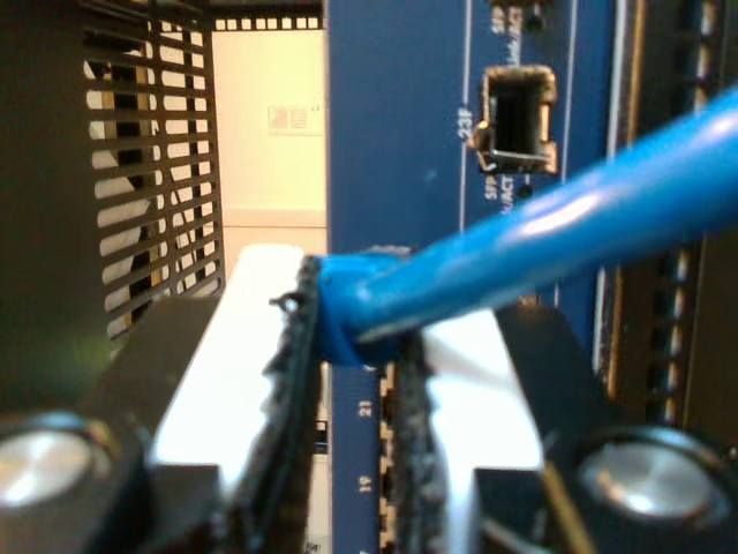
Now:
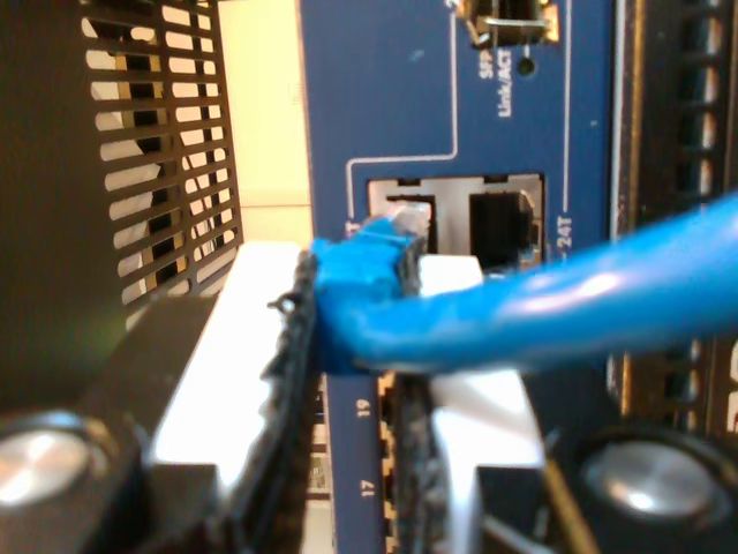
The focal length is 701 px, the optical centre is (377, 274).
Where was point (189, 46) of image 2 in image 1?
[180, 61]
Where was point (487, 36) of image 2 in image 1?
[493, 165]
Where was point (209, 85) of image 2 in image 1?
[197, 100]
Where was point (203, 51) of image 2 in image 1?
[194, 66]
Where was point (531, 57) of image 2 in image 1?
[530, 184]
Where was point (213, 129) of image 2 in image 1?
[200, 143]
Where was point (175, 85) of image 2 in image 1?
[166, 99]
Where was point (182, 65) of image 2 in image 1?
[173, 78]
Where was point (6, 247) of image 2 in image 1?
out of view
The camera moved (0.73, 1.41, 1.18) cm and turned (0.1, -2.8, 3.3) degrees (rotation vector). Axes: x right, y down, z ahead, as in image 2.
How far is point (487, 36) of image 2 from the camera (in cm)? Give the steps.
Same point in image 1: (493, 165)
Lens distortion: small
Corrected for the turn = (493, 165) rotated by (-0.1, 2.8, -3.3) degrees = (522, 158)
Shift in y = 158 - 36 = 122 px
Pixels from centre = 158 - 274 = -116 px
Depth = (focal length × move down - pixels from centre × move ahead) / shift = (701 × 1.41 - (-116) × 1.18) / 122 = (988.41 - (-136.88)) / 122 = 1125.29 / 122 = 9.2 cm
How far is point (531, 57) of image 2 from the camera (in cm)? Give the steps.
Same point in image 1: (530, 184)
Lens distortion: small
Corrected for the turn = (530, 184) rotated by (-0.1, 2.8, -3.3) degrees = (561, 174)
Shift in y = 174 - 57 = 117 px
Pixels from centre = 174 - 274 = -100 px
Depth = (focal length × move down - pixels from centre × move ahead) / shift = (701 × 1.41 - (-100) × 1.18) / 117 = (988.41 - (-118)) / 117 = 1106.41 / 117 = 9.5 cm
